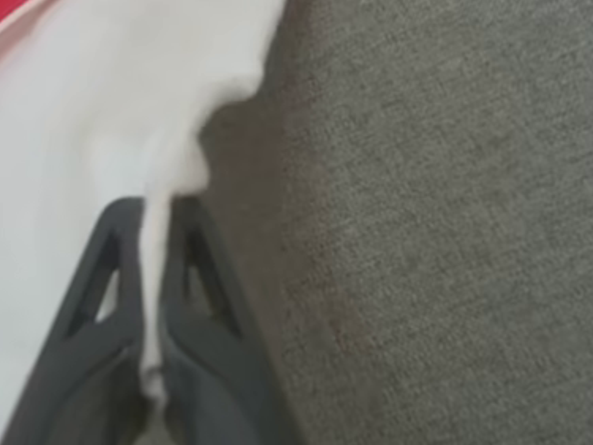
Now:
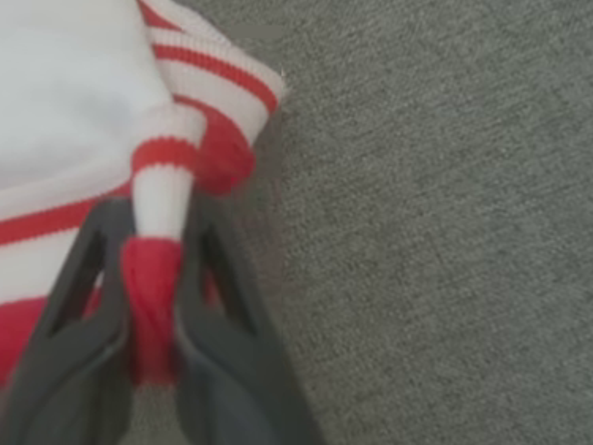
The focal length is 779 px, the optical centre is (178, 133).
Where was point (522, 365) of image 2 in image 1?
out of view
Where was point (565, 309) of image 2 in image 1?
out of view
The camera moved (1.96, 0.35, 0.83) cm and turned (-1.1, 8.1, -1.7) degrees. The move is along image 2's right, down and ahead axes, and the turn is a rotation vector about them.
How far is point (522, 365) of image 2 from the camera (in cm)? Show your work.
Same point in image 1: out of view, so can't triangulate
Depth: about 12.7 cm
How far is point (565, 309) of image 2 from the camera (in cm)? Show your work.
Same point in image 1: out of view, so can't triangulate
Depth: about 12.8 cm
